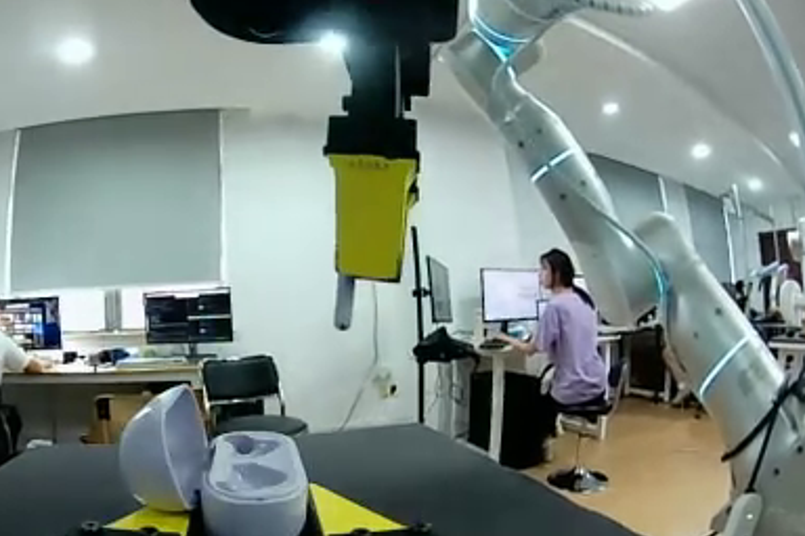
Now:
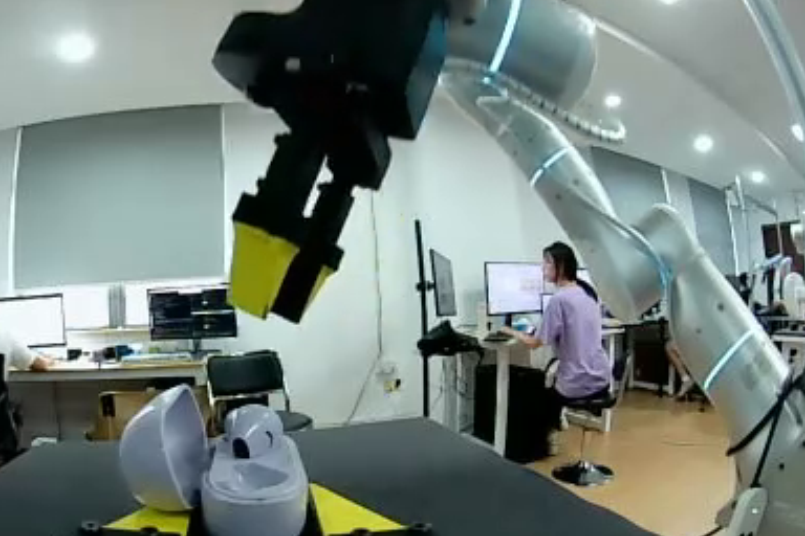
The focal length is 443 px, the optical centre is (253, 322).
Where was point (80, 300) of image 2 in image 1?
[76, 303]
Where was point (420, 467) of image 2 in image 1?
[416, 471]
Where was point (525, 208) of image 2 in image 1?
[521, 215]
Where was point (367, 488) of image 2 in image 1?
[366, 490]
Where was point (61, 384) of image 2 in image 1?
[57, 387]
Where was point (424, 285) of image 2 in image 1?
[420, 292]
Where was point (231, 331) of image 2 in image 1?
[227, 336]
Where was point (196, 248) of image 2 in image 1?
[191, 253]
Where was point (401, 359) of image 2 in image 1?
[397, 365]
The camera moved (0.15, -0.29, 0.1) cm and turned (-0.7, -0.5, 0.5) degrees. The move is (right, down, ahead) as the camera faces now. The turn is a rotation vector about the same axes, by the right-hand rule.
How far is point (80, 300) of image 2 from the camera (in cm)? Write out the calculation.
Match in image 1: (76, 303)
Lens distortion: too large to triangulate
Estimated depth ≈ 287.9 cm
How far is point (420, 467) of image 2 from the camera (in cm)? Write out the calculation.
Match in image 1: (416, 471)
Lens distortion: too large to triangulate
Estimated depth ≈ 48.7 cm
